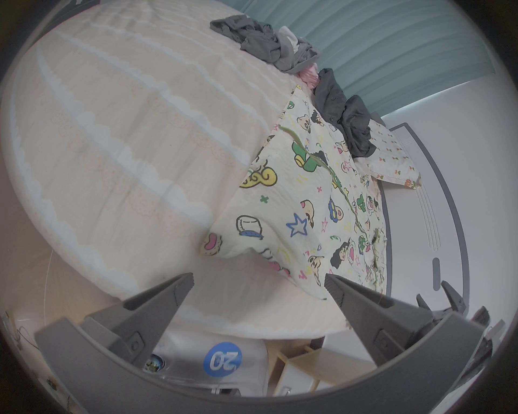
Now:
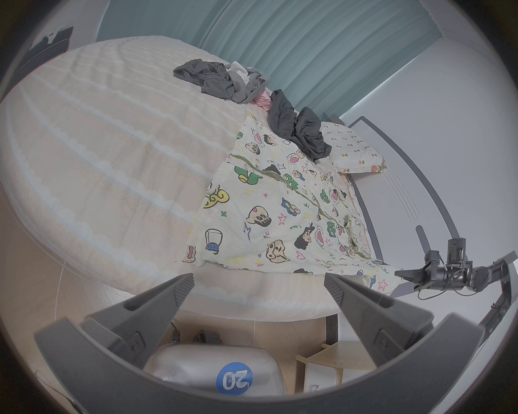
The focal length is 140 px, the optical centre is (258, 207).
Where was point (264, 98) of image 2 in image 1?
[311, 74]
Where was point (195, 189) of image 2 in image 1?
[210, 166]
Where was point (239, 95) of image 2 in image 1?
[285, 62]
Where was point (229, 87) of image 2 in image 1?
[275, 49]
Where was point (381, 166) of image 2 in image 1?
[416, 182]
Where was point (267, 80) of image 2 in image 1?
[318, 54]
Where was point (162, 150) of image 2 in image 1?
[172, 102]
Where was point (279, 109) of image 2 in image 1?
[328, 90]
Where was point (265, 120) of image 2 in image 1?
[309, 98]
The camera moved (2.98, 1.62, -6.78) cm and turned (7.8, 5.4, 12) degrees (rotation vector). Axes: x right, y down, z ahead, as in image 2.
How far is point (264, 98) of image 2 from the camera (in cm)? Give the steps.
In image 1: (311, 74)
Lens distortion: too large to triangulate
Depth by eye ~ 51.3 cm
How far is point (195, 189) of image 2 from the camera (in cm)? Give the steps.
In image 1: (210, 166)
Lens distortion: small
Without the rotation = (210, 166) rotated by (-7.8, -5.4, -12) degrees = (191, 197)
Shift in y = 197 - 189 = 8 px, too small to triangulate
Depth by eye ~ 18.8 cm
